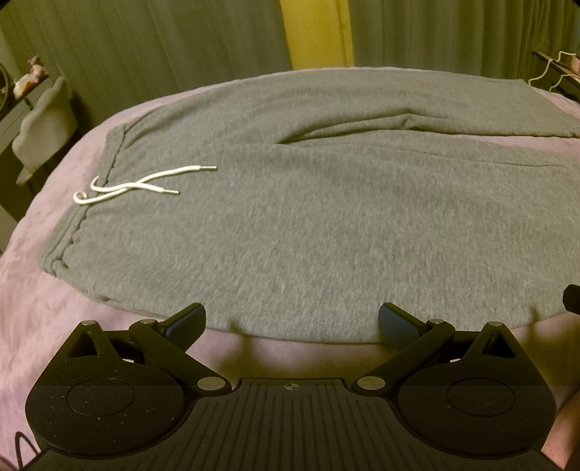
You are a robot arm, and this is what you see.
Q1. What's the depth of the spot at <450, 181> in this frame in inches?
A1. roughly 9.5 inches

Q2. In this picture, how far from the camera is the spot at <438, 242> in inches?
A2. roughly 8.2 inches

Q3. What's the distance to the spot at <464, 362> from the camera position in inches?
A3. roughly 2.5 inches

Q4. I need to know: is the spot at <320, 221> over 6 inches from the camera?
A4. yep

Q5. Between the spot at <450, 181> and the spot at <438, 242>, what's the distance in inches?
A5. roughly 3.2 inches

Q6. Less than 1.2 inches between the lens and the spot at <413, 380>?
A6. nope

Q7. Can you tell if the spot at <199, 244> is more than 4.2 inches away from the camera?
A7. yep

